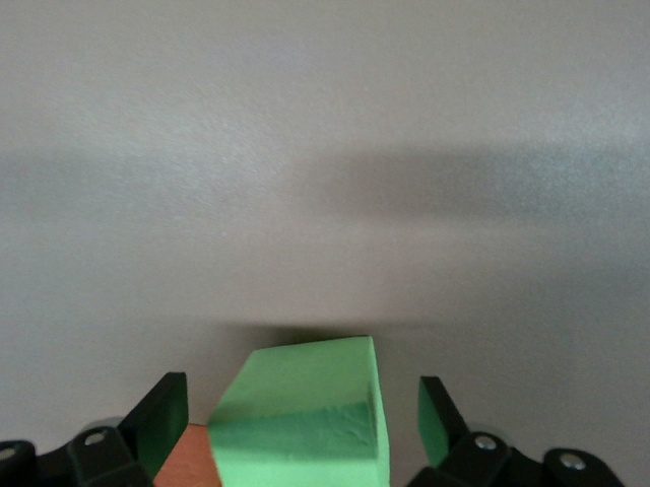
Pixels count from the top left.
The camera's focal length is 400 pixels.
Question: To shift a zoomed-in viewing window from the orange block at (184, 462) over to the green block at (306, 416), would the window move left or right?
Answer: Right.

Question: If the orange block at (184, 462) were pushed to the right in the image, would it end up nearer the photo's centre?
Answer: Yes.

